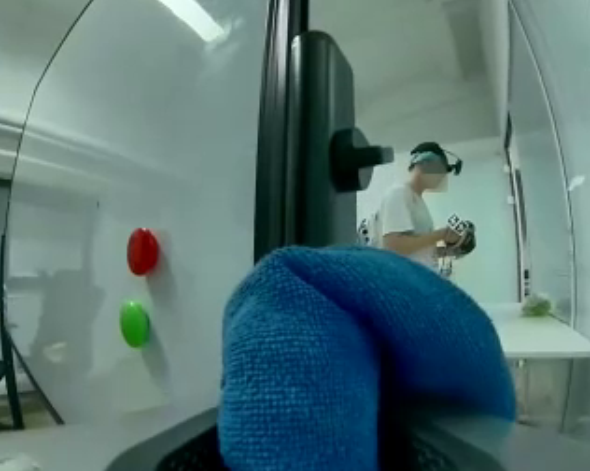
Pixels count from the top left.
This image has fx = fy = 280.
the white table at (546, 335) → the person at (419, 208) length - 28 inches
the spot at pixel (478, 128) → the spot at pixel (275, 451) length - 118 inches
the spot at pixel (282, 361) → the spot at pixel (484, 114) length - 120 inches
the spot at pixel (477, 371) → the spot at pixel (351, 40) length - 111 inches
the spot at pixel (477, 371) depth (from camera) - 3 inches
